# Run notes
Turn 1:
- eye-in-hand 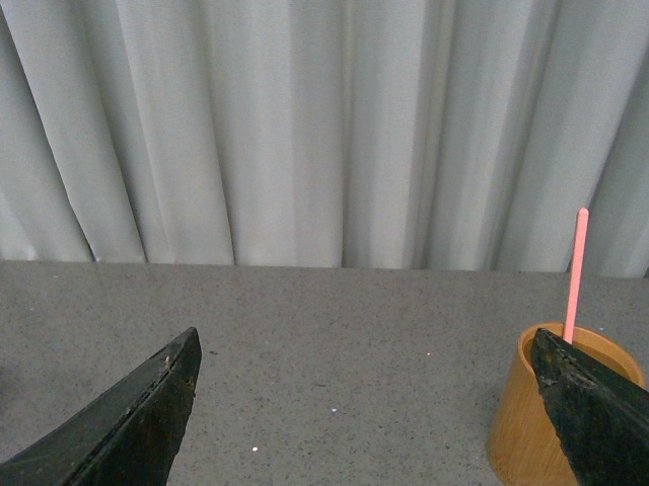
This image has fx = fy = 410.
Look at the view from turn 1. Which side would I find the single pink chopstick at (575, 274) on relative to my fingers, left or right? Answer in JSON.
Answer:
{"result": "right"}
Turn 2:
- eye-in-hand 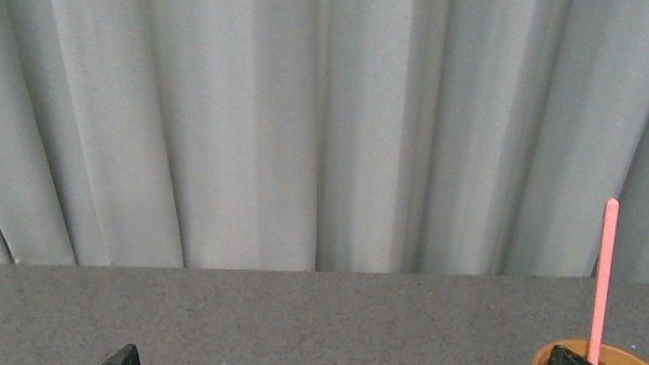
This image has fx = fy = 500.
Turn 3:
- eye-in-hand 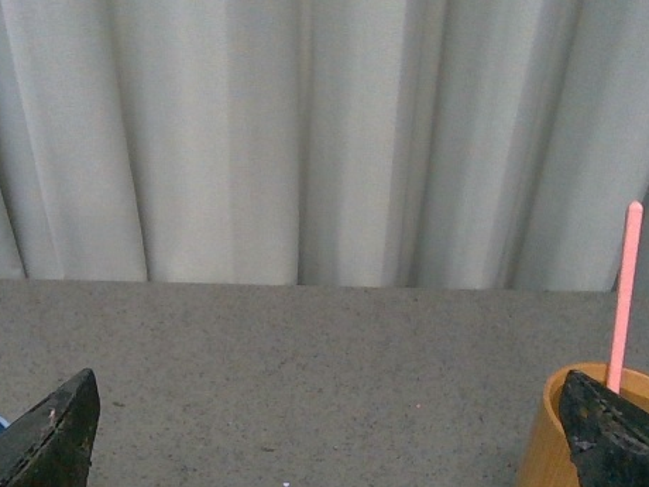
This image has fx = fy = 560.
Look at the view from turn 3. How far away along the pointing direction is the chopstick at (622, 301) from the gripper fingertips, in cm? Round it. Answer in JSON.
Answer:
{"result_cm": 19}
